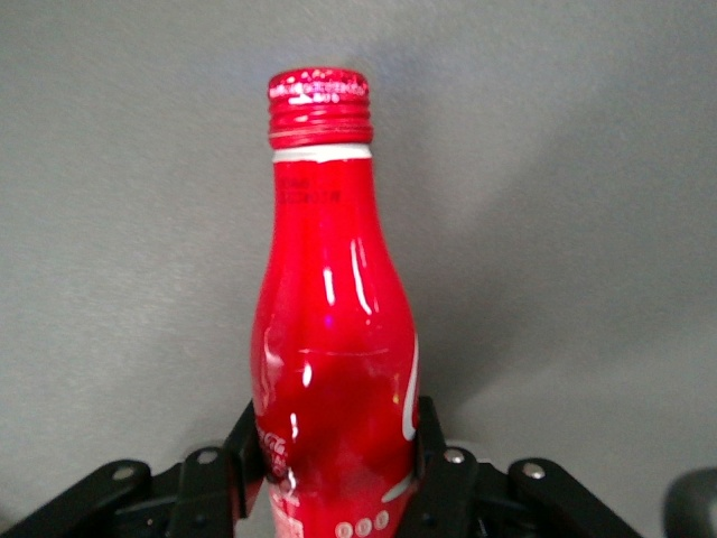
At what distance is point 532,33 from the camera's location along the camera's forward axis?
13.1cm

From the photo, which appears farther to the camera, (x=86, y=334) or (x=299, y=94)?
(x=86, y=334)

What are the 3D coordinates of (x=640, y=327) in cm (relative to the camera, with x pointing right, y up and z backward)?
(9.8, -2.1, -15.2)

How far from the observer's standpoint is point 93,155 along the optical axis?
0.467 ft

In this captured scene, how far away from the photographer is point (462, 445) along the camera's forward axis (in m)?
0.163

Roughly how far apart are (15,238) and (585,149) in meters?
0.196

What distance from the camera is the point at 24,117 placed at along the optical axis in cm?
14.0

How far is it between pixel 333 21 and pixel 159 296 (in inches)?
4.29

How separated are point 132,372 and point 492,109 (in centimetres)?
15.8

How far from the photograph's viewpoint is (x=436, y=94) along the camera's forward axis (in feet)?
0.448

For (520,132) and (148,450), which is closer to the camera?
(520,132)

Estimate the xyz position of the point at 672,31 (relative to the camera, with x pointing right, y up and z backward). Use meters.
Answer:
(0.094, 0.073, -0.130)

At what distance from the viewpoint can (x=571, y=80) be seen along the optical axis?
13.4 cm

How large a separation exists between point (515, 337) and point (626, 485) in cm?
7.7

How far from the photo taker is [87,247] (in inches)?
5.89

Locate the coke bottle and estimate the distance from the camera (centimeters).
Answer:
(331, 335), 10.5 centimeters

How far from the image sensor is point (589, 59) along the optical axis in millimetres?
133
